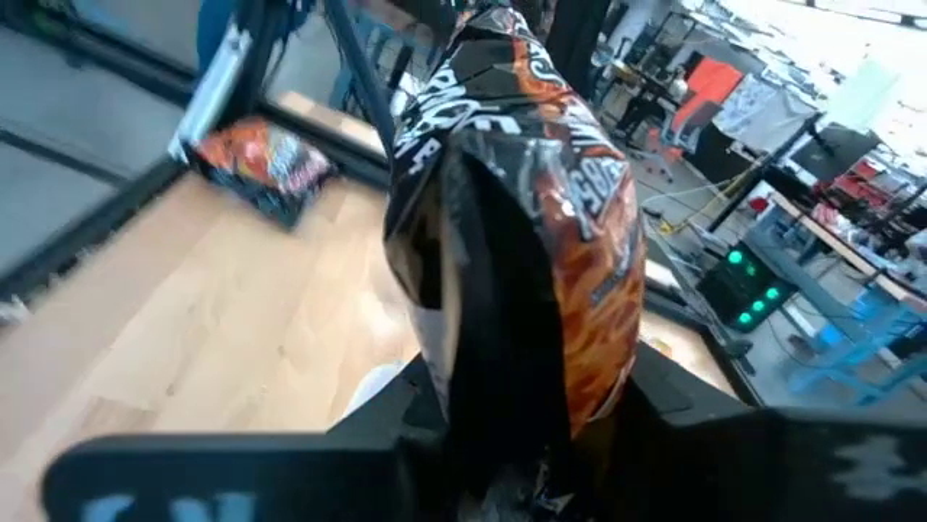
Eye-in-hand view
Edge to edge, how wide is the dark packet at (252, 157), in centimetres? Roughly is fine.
11 cm.
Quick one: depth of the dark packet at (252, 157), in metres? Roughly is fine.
0.45 m.
